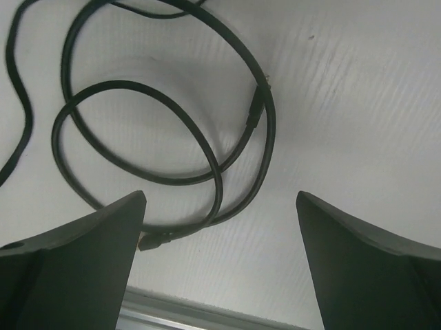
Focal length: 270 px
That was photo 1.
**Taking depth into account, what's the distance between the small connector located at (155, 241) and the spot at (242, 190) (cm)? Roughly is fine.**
~9 centimetres

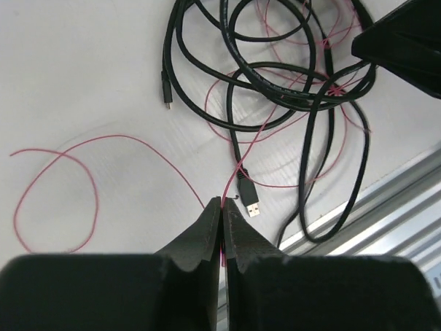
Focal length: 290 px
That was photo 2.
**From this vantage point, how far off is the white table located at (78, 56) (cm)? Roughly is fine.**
~25 centimetres

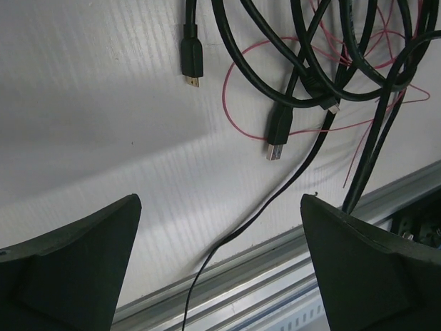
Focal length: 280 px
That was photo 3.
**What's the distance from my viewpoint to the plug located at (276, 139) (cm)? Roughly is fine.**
~21 centimetres

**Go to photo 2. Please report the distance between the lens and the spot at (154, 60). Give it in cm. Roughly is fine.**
~26 centimetres

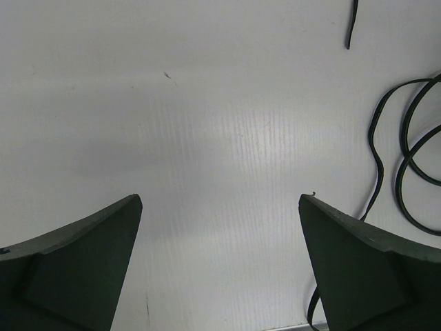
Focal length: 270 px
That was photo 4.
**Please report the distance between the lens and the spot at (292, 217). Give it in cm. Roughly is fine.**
~27 centimetres

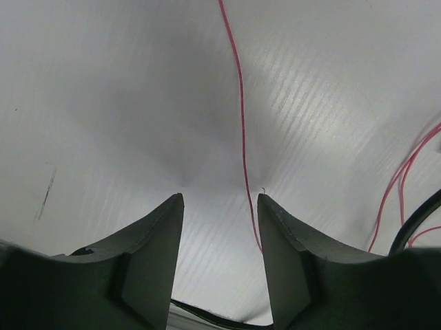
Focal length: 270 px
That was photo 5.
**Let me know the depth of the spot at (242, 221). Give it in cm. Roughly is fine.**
~17 centimetres

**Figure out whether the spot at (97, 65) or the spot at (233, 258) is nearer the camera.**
the spot at (97, 65)

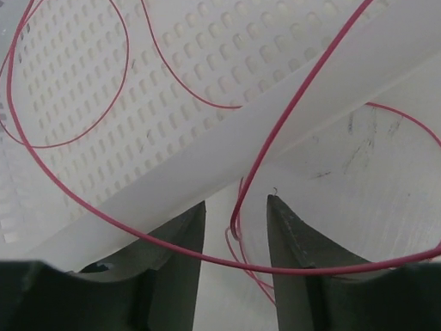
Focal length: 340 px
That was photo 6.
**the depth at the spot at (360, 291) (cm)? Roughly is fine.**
~4 centimetres

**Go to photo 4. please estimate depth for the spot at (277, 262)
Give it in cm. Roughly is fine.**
~28 centimetres

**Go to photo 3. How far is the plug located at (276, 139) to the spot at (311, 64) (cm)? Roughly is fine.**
~6 centimetres

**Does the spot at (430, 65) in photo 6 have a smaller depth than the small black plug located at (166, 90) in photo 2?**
yes

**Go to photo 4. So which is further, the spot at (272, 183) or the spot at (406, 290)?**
the spot at (272, 183)

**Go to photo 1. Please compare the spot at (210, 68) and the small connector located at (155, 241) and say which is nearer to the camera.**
the spot at (210, 68)

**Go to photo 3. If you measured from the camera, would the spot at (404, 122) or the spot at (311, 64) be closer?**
the spot at (311, 64)

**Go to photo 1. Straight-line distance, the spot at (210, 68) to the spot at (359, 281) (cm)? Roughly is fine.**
~14 centimetres

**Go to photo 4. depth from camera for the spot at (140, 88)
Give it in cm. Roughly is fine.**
~24 centimetres

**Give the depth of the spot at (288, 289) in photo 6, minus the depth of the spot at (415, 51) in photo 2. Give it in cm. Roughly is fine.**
-9 centimetres

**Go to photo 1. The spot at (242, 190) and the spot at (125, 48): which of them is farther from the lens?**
the spot at (242, 190)

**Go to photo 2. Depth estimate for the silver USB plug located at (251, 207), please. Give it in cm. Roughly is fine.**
~29 centimetres

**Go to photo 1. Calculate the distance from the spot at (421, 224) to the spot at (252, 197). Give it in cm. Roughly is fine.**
~15 centimetres

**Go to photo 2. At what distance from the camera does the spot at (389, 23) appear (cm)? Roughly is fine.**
~19 centimetres

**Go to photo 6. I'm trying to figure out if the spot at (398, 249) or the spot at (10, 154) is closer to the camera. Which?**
the spot at (398, 249)

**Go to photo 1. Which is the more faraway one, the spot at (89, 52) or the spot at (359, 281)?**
the spot at (89, 52)

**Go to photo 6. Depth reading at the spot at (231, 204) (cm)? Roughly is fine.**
~19 centimetres

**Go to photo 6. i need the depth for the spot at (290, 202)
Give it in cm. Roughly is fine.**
~17 centimetres

